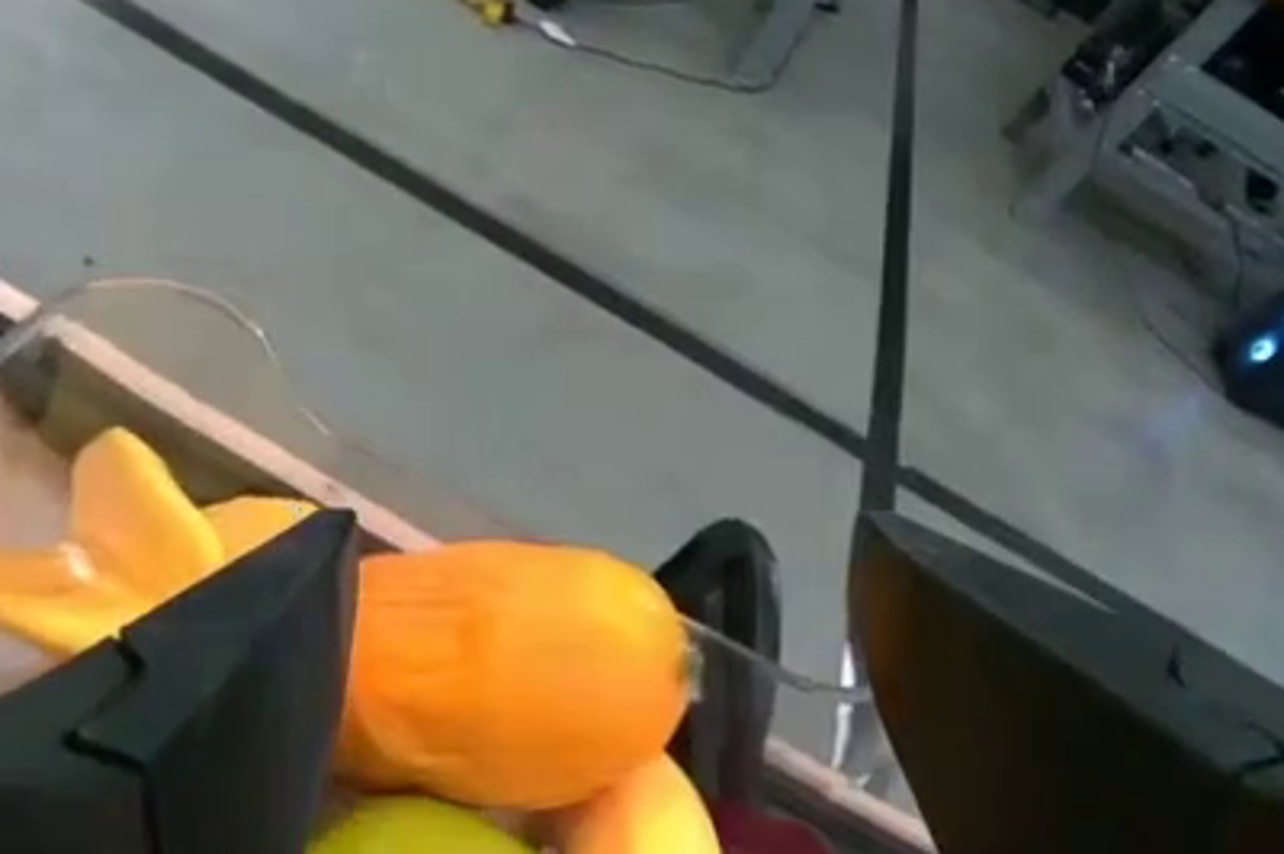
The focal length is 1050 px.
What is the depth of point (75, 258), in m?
1.515
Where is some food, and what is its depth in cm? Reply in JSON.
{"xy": [640, 845], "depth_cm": 21.2}
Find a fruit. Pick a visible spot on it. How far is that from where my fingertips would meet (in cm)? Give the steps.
Where the fingertips would meet: pixel (608, 552), depth ≈ 10.9 cm
Fruit: pixel (518, 643), depth ≈ 20.0 cm
Forward = object depth - fingertip depth = 20.0 - 10.9 = 9.1 cm
Right of the fingertips ≈ -0.8 cm
Down from the fingertips ≈ 3.3 cm
Distance = sqrt(forward^2 + right^2 + down^2) = sqrt(9.1^2 + (-0.8)^2 + 3.3^2) = 9.7 cm
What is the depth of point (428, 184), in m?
1.957
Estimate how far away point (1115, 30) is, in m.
3.118
